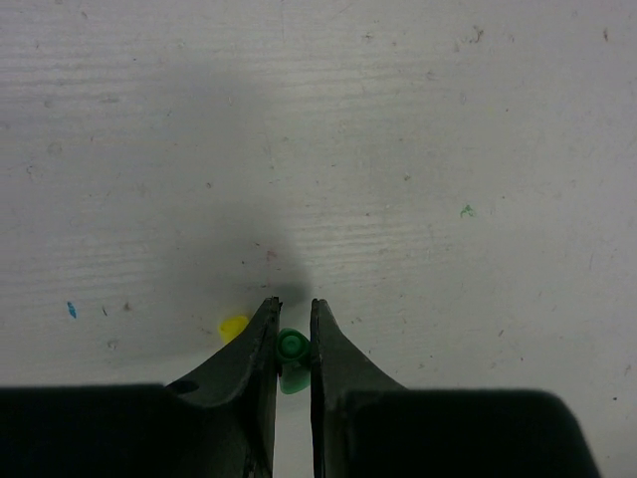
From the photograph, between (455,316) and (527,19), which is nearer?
(527,19)

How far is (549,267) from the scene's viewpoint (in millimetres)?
186

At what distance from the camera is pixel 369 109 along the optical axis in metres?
0.142

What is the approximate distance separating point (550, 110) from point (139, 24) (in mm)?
157

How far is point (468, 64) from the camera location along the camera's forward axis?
0.478 feet

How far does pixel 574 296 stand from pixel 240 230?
171 millimetres

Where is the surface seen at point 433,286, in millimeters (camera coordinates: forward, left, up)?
(173, -48, -20)

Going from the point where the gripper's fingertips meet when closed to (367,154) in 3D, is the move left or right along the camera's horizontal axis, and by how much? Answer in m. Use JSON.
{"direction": "right", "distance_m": 0.024}

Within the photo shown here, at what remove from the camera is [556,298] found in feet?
0.636

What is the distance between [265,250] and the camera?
0.148 meters

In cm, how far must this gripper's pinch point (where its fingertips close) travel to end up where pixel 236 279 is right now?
2.8

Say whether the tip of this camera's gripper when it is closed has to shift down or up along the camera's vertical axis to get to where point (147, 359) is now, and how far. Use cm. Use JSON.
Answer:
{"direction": "down", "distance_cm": 2.1}

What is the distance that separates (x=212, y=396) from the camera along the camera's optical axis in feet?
0.226

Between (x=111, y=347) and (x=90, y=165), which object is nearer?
(x=90, y=165)

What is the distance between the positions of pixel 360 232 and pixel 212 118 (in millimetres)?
69

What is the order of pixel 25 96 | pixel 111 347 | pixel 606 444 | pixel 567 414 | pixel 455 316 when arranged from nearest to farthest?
pixel 567 414 < pixel 25 96 < pixel 111 347 < pixel 455 316 < pixel 606 444

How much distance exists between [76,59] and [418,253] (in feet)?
0.455

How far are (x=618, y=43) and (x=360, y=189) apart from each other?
124mm

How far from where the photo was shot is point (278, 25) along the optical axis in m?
0.126

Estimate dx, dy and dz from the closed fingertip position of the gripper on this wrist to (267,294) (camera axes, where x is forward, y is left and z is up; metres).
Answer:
(0.006, 0.015, 0.004)

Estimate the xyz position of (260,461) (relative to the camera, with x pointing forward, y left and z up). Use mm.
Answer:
(82, 14, -47)

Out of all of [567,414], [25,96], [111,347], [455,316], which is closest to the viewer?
[567,414]

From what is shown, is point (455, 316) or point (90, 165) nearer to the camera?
point (90, 165)

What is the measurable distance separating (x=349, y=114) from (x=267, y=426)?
0.344 ft

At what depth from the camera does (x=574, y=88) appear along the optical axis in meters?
0.160

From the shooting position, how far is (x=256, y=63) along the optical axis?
128 millimetres

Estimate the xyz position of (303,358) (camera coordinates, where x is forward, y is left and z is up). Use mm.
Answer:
(120, 7, -36)
